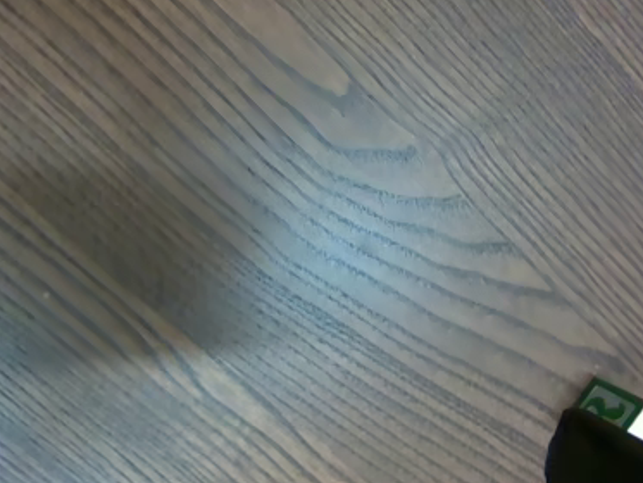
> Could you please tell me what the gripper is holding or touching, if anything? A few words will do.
Possibly a small green-and-white object
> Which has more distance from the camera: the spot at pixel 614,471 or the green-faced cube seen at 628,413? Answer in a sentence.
I think the green-faced cube seen at 628,413.
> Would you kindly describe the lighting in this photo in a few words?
Dim and uneven, with soft shadows
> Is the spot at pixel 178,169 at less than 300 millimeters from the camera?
Yes.
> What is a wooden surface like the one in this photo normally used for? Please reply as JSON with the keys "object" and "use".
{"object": "wooden surface", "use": "supporting objects placed on it"}
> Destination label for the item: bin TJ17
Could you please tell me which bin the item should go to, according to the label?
The item should go to bin TJ17.
